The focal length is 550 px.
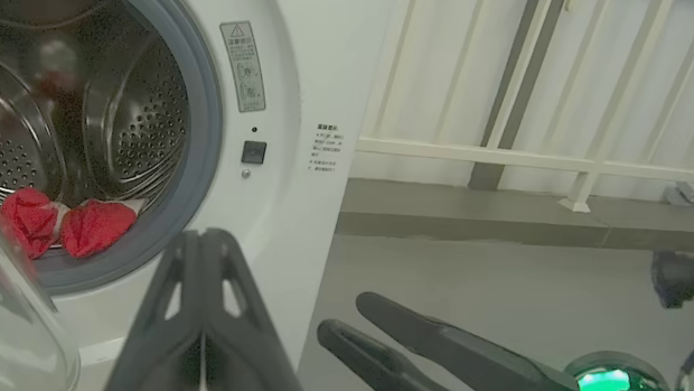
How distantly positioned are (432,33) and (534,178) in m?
0.640

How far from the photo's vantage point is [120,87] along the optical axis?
0.722 meters

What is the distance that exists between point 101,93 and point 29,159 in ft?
0.507

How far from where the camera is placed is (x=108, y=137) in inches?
29.52

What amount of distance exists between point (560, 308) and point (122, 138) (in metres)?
1.058

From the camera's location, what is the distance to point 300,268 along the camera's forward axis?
0.554 meters

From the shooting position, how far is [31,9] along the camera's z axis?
2.072 feet

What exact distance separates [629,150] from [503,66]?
52.6cm

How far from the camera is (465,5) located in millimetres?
1520

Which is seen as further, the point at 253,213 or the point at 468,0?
the point at 468,0

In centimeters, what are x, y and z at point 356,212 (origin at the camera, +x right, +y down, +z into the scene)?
(2.1, 4.4, 145.5)

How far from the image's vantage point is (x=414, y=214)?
1549mm

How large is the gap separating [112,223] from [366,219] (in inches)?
38.91

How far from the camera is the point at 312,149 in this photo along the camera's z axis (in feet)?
1.651

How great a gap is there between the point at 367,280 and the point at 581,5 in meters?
0.992

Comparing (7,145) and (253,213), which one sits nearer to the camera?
(253,213)

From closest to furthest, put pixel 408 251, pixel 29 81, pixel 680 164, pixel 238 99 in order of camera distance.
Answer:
pixel 238 99, pixel 29 81, pixel 408 251, pixel 680 164

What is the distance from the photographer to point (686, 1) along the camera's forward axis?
1725 millimetres

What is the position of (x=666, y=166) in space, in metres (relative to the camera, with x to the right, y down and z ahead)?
(0.978, -0.098, 1.987)

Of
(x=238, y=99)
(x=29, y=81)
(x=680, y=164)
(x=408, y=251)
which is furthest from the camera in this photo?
(x=680, y=164)

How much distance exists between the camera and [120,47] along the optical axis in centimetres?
69.7

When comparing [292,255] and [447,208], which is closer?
[292,255]

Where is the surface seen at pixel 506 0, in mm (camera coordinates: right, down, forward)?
(422, -527, 1583)
